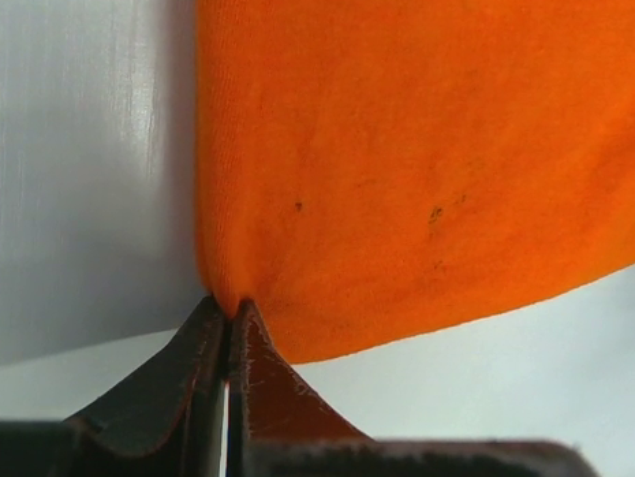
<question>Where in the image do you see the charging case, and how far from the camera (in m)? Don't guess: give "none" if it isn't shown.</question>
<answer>none</answer>
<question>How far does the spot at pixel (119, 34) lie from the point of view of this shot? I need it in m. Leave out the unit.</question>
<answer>0.098</answer>
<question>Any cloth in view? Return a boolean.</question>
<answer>True</answer>
